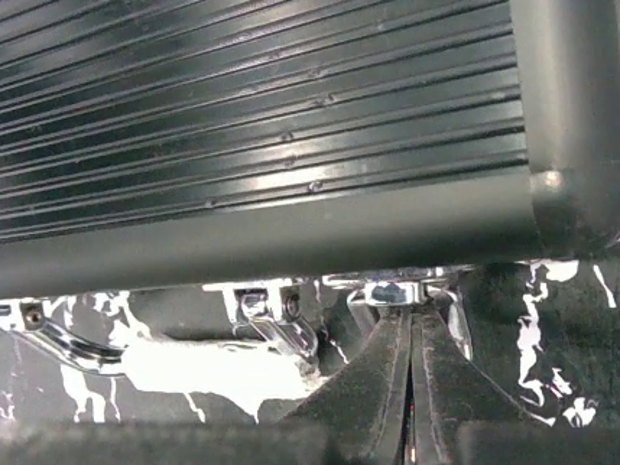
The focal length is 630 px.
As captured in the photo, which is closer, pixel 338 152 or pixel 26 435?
pixel 26 435

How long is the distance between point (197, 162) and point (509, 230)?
64 millimetres

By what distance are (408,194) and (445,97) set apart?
17mm

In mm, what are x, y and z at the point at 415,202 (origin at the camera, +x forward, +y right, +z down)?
(103, 18, -5)

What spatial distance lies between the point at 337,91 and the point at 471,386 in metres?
0.055

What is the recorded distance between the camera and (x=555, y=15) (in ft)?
0.291

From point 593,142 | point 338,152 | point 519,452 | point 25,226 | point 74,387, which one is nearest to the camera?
point 519,452

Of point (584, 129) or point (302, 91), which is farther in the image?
point (302, 91)

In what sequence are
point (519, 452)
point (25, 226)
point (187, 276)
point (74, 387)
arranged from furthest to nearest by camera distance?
point (74, 387), point (25, 226), point (187, 276), point (519, 452)

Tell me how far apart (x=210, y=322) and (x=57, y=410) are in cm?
9.3

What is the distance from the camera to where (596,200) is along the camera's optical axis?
8.9 cm

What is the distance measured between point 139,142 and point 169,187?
1.2cm

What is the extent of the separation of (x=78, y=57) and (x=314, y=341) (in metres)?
0.094

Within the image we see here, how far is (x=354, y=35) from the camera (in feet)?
0.354

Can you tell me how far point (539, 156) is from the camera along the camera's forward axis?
91mm

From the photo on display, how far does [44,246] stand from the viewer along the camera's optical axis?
0.156m

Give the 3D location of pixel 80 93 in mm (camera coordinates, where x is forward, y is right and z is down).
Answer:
(146, -49, -30)

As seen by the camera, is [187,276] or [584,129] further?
[187,276]

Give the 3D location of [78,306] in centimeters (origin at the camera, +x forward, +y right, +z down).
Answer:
(25.3, -8.5, 2.8)

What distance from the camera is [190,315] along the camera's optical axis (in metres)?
0.221

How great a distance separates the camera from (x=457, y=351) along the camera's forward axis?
0.107 m

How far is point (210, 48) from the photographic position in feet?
0.413

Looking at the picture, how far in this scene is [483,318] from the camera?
164 millimetres
